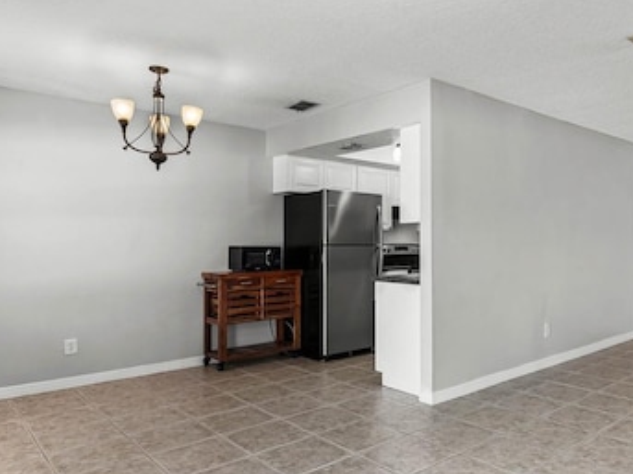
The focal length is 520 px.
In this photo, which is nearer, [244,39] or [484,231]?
[244,39]

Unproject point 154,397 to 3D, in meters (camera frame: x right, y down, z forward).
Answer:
(-1.23, 1.28, 4.52)

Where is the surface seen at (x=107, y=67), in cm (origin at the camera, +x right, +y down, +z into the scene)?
(-140, -119, 404)

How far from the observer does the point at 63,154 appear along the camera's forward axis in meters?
4.98

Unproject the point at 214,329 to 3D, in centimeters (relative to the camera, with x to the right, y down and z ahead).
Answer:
(-98, 95, 574)

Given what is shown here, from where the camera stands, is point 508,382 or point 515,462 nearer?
point 515,462

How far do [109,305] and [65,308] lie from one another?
0.33 m

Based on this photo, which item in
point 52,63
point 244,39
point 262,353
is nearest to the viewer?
point 244,39

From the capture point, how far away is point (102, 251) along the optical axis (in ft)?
16.8

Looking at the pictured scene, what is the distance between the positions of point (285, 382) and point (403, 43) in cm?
302

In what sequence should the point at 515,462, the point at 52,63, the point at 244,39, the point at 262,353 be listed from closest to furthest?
the point at 515,462, the point at 244,39, the point at 52,63, the point at 262,353

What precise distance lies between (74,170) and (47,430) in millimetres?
2189

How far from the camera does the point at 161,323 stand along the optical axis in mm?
5386

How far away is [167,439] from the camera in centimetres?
354

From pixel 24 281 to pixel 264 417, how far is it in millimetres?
2382

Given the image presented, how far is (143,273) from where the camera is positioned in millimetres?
5305

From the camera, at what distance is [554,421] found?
334 cm

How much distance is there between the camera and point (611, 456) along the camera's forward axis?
2740 mm

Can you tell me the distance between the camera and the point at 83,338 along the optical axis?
5.04 m

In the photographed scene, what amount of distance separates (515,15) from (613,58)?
1.00 m

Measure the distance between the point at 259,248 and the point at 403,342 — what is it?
216 cm

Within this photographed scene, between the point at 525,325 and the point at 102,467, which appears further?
the point at 525,325

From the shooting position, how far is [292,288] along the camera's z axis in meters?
5.62
